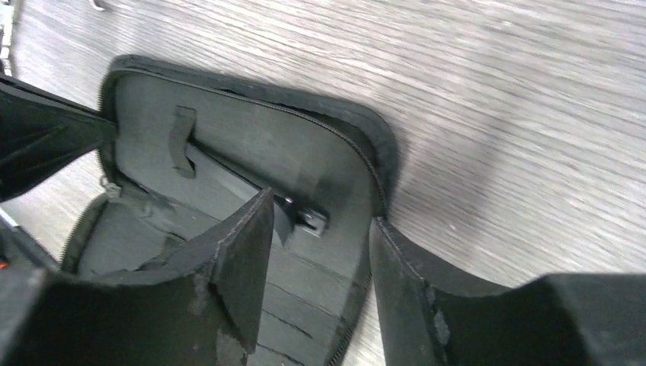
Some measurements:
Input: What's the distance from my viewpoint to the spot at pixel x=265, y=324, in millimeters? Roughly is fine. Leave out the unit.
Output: 207
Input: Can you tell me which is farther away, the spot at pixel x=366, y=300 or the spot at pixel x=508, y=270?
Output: spot at pixel x=366, y=300
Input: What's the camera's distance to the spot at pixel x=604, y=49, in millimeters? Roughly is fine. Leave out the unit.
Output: 110
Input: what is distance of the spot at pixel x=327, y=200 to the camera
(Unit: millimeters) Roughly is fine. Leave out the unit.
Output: 166
